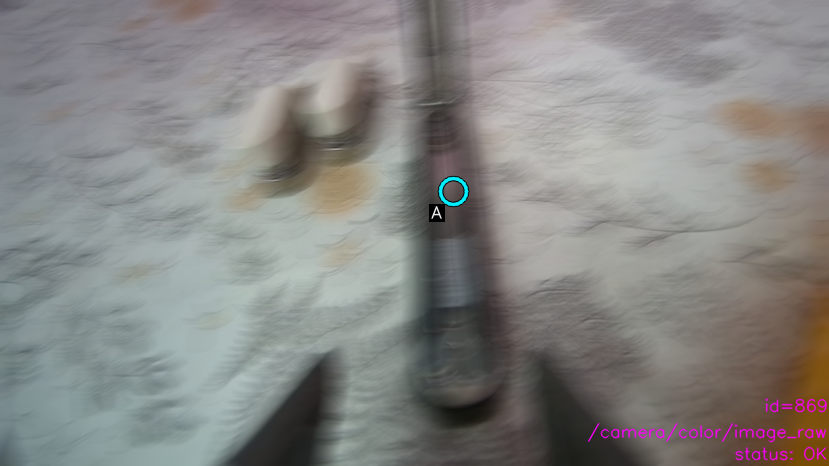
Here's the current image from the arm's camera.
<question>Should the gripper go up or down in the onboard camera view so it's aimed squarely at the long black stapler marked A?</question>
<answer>Up.</answer>
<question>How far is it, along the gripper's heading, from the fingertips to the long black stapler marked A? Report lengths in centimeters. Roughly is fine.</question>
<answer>7 cm.</answer>
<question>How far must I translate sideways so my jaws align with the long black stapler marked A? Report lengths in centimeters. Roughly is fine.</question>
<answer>Right by 1 cm.</answer>
